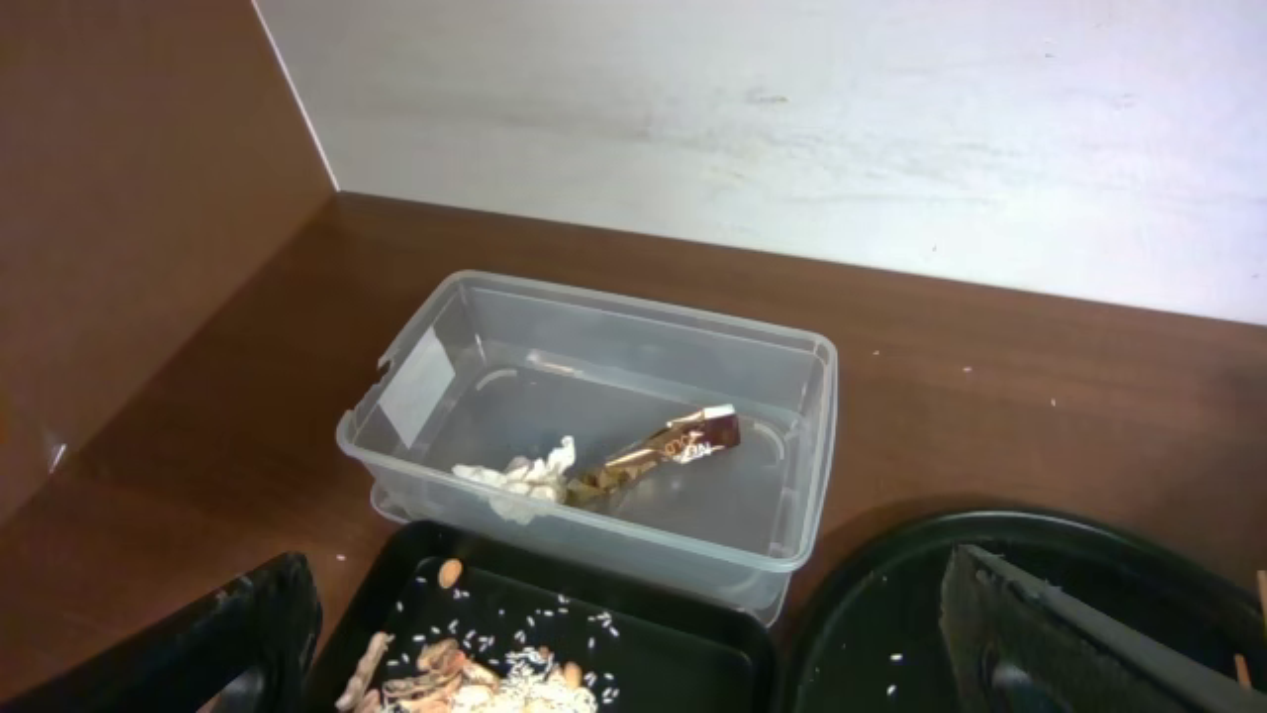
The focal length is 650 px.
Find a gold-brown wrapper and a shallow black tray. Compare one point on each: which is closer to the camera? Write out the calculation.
Gold-brown wrapper: at (697, 434), depth ≈ 50.0 cm
Shallow black tray: at (687, 660), depth ≈ 41.7 cm
Depths: 41.7 < 50.0
Answer: shallow black tray
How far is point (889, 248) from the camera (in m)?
0.649
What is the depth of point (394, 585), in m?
0.448
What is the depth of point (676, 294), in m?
0.656
